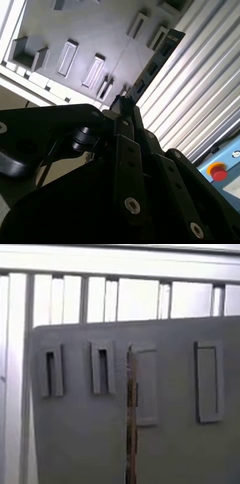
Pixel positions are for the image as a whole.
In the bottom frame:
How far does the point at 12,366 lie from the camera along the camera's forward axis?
1.145 ft

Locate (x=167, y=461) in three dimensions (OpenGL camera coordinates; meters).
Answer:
(0.035, -0.073, -0.352)

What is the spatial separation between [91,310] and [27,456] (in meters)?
0.118

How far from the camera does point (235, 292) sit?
0.361 m

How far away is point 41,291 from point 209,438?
16.4cm

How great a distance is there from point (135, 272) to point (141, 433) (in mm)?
118

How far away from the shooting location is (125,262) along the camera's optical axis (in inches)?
13.95

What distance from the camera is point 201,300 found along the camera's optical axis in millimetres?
359

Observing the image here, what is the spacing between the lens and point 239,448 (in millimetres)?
356

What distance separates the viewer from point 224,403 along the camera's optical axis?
1.162 feet

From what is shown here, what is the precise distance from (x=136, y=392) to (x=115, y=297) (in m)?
0.078

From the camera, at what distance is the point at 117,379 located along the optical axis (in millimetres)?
343

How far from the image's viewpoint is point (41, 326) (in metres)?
0.341

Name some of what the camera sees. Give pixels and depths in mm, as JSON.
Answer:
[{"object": "grey slotted holder plate", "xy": [211, 433], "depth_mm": 354}]

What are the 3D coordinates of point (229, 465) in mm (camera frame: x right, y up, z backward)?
(81, -76, -356)
